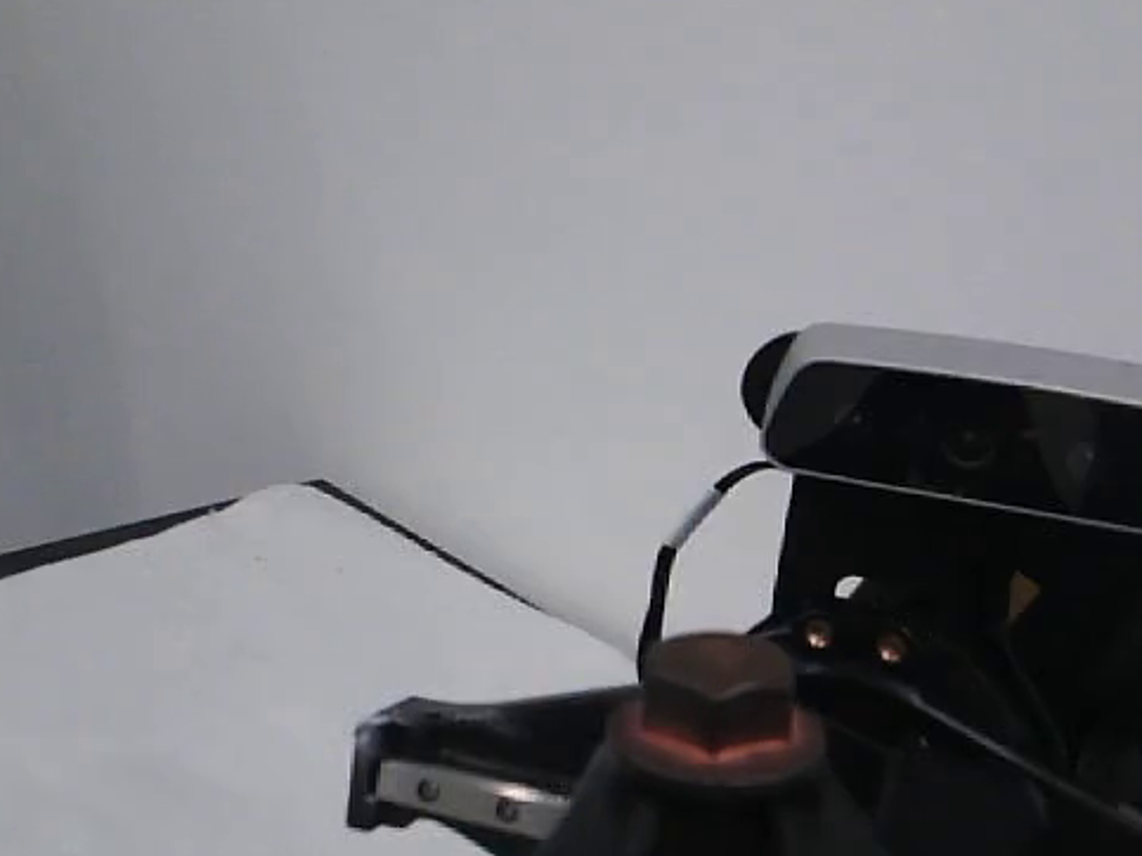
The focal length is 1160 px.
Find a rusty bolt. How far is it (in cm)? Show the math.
Pixel: (717, 691)
Edges: (641, 694), (793, 694)
Apparent size = 793 - 641 = 152 px
Real size: about 1.4 cm
Distance from the camera = focal length * real size / apparent size = 1160 * 1.4 / 152 = 10.7 cm
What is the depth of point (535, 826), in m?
0.193
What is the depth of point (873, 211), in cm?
67.5
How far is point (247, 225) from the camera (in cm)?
86.5
